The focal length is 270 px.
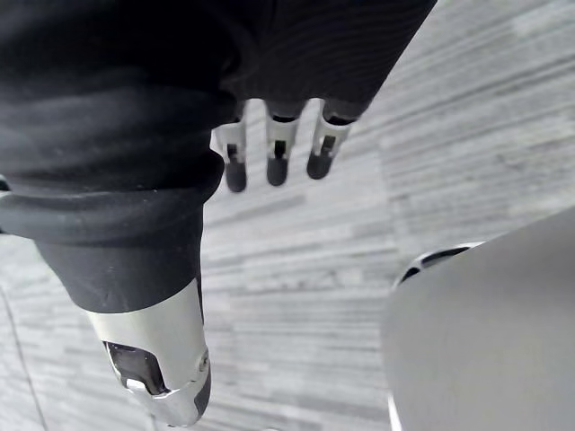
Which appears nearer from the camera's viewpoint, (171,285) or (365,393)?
(171,285)

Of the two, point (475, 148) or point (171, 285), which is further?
point (475, 148)

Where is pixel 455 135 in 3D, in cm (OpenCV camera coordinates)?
(33.1, -16.8, 51.7)

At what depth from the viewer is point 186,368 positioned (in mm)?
83

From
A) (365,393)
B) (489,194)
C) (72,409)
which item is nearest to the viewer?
(489,194)

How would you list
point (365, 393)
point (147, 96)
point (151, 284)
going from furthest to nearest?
point (365, 393) → point (151, 284) → point (147, 96)

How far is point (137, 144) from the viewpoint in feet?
0.157

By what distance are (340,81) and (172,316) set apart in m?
0.085

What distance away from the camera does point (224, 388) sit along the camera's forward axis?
79.5cm

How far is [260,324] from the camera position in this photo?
74.1 centimetres

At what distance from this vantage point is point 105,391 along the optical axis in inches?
43.58

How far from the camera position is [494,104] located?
48.9cm

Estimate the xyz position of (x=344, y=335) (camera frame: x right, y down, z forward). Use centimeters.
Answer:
(14.4, 25.8, 62.3)

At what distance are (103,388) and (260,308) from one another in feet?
2.978

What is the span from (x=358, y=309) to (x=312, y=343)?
5.97 inches

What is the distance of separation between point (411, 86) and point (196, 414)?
0.651 meters

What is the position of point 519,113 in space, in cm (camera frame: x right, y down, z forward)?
(41.5, -19.2, 47.0)

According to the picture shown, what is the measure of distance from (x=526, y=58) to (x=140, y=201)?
0.678 meters

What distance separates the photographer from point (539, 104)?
457 millimetres

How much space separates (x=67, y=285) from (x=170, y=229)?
28 millimetres

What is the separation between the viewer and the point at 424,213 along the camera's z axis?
0.539 metres

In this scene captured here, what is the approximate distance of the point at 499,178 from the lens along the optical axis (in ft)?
1.580

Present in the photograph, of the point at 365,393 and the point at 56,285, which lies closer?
the point at 365,393
